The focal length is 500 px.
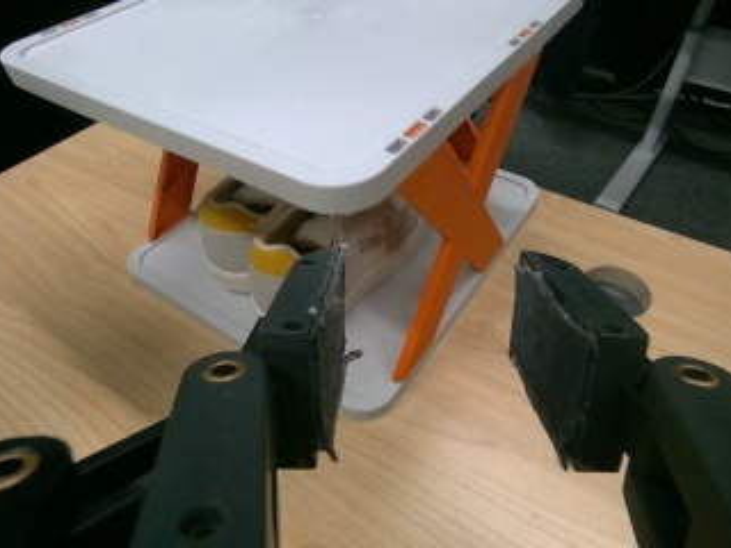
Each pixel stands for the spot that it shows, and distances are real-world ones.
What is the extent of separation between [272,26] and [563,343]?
26.7cm

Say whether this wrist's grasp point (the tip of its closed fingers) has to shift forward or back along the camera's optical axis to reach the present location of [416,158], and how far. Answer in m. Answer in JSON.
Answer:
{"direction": "forward", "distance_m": 0.081}

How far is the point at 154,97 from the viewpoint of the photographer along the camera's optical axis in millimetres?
231

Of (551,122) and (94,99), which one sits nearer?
(94,99)

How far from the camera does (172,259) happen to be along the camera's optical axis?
39.0 cm

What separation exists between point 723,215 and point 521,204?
1.22 metres

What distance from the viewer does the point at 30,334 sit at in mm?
361

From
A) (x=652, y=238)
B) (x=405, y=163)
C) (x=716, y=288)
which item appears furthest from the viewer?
(x=652, y=238)

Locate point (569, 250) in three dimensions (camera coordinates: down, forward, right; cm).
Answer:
(-1.9, 37.9, 16.0)

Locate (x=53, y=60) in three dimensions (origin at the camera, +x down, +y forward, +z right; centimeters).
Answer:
(-11.2, 26.7, -16.3)

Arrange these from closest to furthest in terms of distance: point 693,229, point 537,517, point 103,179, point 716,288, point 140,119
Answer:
point 140,119, point 537,517, point 716,288, point 103,179, point 693,229

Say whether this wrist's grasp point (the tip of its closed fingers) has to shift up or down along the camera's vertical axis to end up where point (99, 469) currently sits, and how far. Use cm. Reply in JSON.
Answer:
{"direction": "down", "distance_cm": 1.8}

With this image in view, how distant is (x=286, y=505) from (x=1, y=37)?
970mm

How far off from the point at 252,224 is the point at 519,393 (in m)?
0.20

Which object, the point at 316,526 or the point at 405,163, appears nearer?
the point at 405,163

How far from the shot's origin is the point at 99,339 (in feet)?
1.16

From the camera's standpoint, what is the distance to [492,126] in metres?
0.25

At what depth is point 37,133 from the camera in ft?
3.14

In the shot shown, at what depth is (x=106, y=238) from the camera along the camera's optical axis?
426 mm

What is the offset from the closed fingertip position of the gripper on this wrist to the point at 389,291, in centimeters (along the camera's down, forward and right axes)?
(0.6, 23.8, 0.3)

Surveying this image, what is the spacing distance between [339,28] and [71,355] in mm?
275

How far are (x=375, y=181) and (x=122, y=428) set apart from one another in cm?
23.5

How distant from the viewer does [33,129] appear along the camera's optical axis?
0.95 metres

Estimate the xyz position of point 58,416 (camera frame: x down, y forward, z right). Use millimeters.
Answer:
(88, 314, -189)

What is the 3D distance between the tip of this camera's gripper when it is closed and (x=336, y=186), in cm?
7.3

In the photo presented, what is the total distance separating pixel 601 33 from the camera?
5.528 feet

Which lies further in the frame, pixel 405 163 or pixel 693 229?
pixel 693 229
